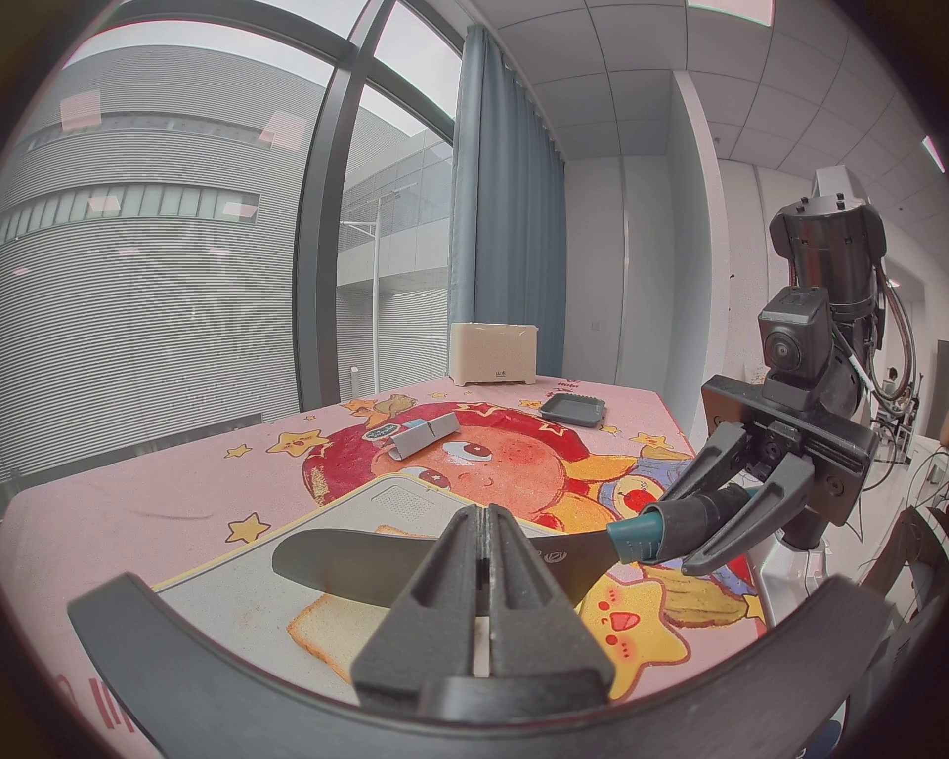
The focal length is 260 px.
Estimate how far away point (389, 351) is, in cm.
102.6
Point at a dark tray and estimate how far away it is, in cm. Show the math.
Location: (558, 404)
Opposite edges: (543, 404), (602, 414)
Size in the image = √((602 - 543)² + (414 - 404)²) = 60 px
True size ≈ 11.4 cm
Distance from the camera = focal length × true size / size in the image = 260 × 11.4 / 60 = 49.4 cm
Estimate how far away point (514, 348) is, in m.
0.670
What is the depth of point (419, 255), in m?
1.080
